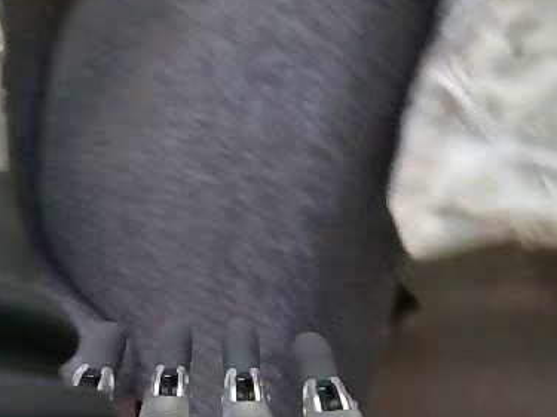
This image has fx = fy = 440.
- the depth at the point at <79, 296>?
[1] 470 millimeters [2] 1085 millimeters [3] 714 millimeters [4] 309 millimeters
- 1
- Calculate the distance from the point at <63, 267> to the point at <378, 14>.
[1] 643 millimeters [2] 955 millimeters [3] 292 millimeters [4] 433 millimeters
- 4
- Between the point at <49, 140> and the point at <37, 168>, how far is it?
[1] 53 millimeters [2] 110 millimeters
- 1
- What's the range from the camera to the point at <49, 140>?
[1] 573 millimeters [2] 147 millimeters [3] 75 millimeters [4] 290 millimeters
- 1
